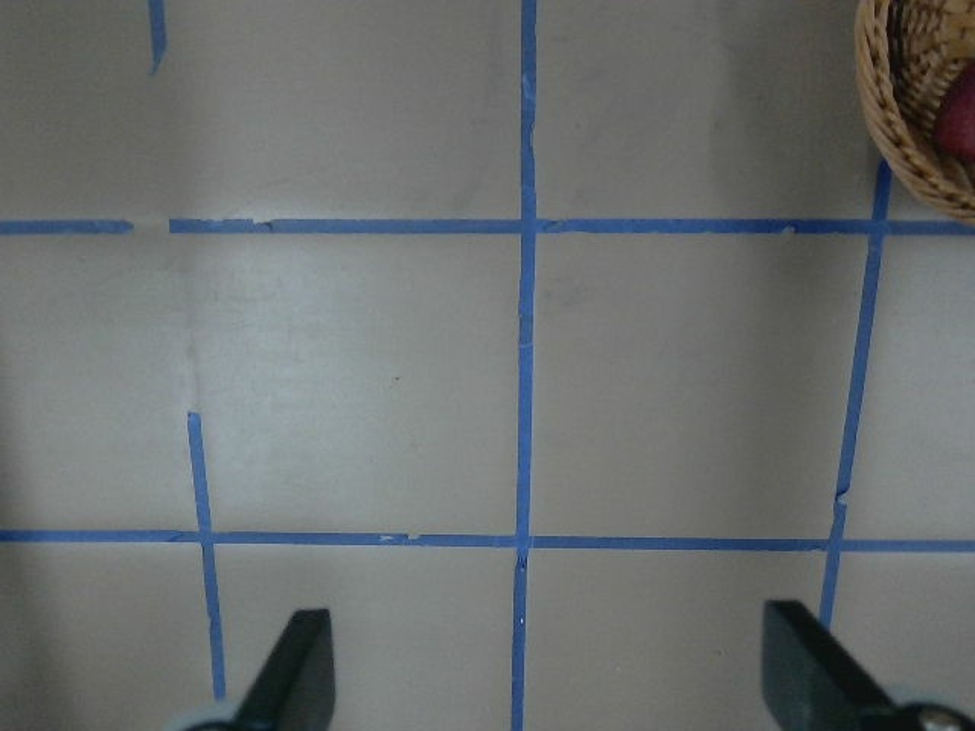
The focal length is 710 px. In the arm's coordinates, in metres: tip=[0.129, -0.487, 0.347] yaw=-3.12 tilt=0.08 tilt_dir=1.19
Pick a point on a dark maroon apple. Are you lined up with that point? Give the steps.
Dark maroon apple: at (949, 118)
Spot straight below the gripper: (522, 357)
Offset right in the picture ≈ 0.252 m
Offset up in the picture ≈ 0.150 m
Picture right, in the arm's axes = (cos(yaw), sin(yaw)) = (cos(-3.12), sin(-3.12)) = (-1.000, -0.022)
Picture up, in the arm's axes = (-sin(yaw), cos(yaw)) = (0.022, -1.000)
Move = offset right × picture right + offset up × picture up = 0.252 × (-1.000, -0.022) + 0.150 × (0.022, -1.000) = (-0.249, -0.156) m
Goal = tip + move = (0.129, -0.487) + (-0.249, -0.156) = (-0.120, -0.643) m
Distance to move = √((-0.249)² + (-0.156)²) = 0.294 m
Lined up (within 0.02 m)? 0.294 ≥ 0.02, so no
